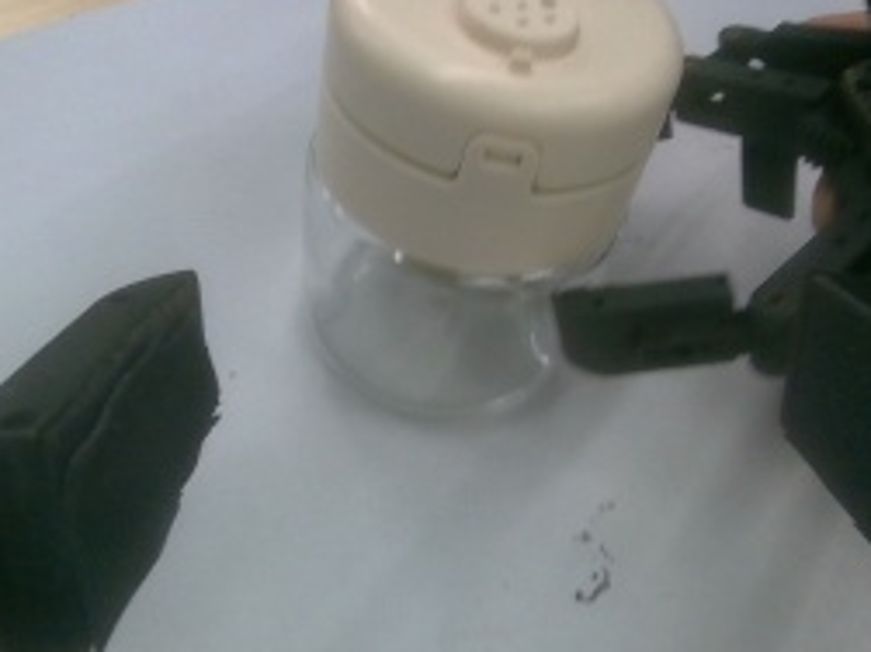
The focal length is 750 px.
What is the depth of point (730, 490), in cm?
22.2
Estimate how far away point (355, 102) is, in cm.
15.2
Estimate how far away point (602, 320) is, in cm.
16.6
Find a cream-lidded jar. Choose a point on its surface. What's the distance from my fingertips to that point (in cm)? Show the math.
Where the fingertips would meet: at (491, 306), depth ≈ 11.2 cm
Cream-lidded jar: at (501, 53), depth ≈ 14.4 cm
Forward = object depth - fingertip depth = 14.4 - 11.2 = 3.2 cm
Right of the fingertips ≈ 0.5 cm
Down from the fingertips ≈ -4.7 cm
Straight-line distance = √(forward² + right² + down²) = √(3.2² + 0.5² + (-4.7)²) = 5.7 cm
